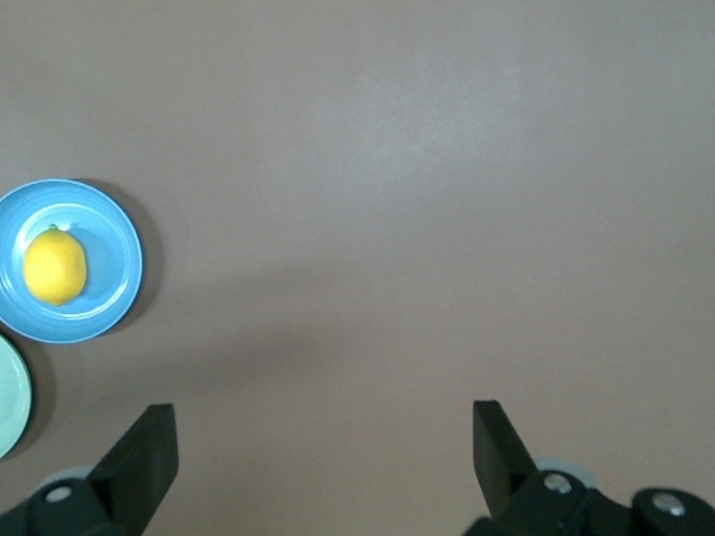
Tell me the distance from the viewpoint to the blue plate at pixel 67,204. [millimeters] 606 millimeters
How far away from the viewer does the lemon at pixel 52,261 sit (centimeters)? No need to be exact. 56 centimeters
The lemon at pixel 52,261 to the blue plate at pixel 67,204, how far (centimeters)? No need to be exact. 8 centimeters
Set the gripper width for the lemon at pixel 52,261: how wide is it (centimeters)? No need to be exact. 8 centimeters
